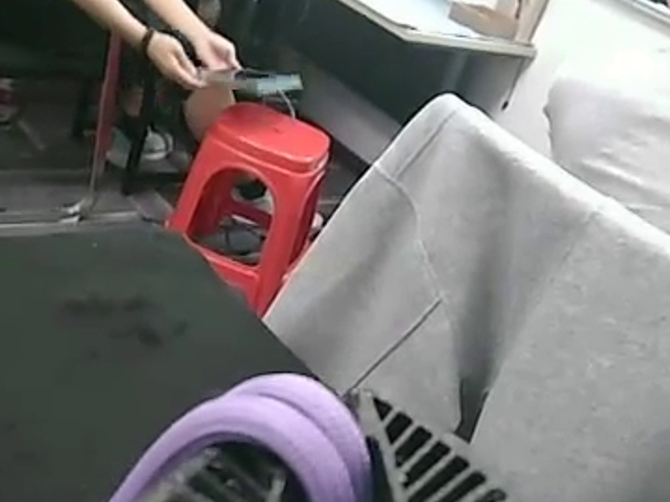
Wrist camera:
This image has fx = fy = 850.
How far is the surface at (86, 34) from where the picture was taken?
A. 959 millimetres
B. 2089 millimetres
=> B.
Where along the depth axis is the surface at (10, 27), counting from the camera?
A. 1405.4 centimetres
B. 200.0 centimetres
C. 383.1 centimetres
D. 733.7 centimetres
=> B.
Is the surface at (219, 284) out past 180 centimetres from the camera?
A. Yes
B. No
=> B.
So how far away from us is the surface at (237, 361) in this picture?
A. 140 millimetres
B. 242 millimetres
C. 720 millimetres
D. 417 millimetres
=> C.
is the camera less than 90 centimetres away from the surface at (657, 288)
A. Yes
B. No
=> A.
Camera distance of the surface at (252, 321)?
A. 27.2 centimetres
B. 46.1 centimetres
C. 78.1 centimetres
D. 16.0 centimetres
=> C.
